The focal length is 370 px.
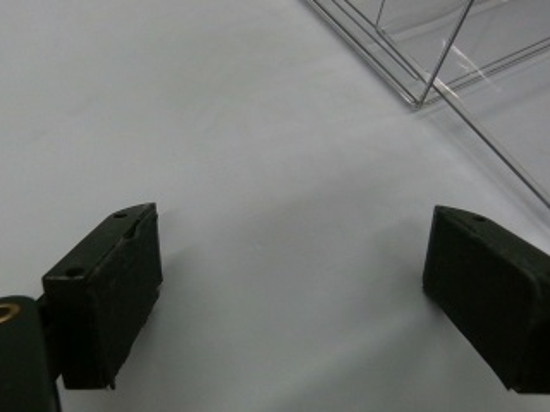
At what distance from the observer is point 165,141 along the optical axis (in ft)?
0.420

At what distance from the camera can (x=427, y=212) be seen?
118mm

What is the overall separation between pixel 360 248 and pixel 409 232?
0.054 feet

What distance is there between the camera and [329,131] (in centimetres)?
13.3

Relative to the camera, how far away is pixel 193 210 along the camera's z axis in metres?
0.115

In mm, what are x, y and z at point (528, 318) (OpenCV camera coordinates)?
(42, 19, 64)

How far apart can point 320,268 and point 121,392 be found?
0.199 feet

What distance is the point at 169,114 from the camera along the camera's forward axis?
0.134 meters

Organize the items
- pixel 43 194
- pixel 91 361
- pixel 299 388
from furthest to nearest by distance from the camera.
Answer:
1. pixel 43 194
2. pixel 299 388
3. pixel 91 361

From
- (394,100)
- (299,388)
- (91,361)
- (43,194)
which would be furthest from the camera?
(394,100)

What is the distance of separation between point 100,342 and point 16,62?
13.9 cm

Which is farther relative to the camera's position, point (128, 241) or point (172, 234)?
point (172, 234)

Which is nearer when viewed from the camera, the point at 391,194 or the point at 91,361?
the point at 91,361

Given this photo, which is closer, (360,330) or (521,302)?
(521,302)

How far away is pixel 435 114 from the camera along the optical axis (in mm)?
138

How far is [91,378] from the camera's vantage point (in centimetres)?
6.4

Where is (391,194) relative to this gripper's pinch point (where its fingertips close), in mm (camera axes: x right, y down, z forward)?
(33, -11, 6)

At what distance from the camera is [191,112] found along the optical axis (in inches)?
5.31

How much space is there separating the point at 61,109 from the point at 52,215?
0.150 ft

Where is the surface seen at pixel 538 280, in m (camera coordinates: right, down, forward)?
(0.043, 0.012, 0.063)

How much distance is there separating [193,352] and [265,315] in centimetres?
2.1

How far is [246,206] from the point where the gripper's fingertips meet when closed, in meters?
0.015

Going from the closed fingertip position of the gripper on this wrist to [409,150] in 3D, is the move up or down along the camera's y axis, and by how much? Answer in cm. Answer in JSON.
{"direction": "up", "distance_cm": 2.7}

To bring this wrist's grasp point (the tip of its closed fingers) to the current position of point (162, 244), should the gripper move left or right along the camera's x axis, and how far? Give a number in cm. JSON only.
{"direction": "left", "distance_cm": 3.7}

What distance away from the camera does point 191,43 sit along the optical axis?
15.3cm

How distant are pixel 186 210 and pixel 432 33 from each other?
12.8 centimetres

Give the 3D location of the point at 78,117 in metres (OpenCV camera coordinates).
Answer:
(-0.072, -0.032, 0.132)
